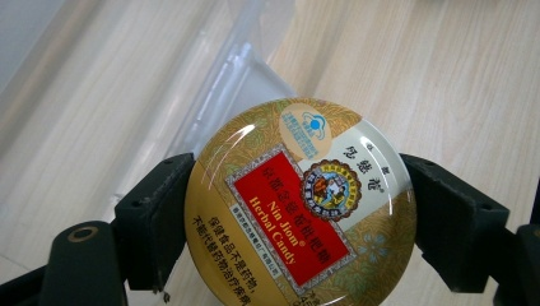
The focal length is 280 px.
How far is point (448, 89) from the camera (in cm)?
23.2
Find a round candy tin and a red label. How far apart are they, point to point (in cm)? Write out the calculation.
Round candy tin: at (301, 207), depth ~ 7.8 cm
Red label: at (310, 247), depth ~ 7.7 cm
Difference in the image plane ~ 1.2 cm
Depth difference = 7.8 - 7.7 = 0.1 cm
Distance = sqrt(difference in the image plane**2 + depth difference**2) = sqrt(1.2**2 + 0.1**2) = 1.2 cm
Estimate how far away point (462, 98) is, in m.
0.23
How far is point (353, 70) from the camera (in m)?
0.24
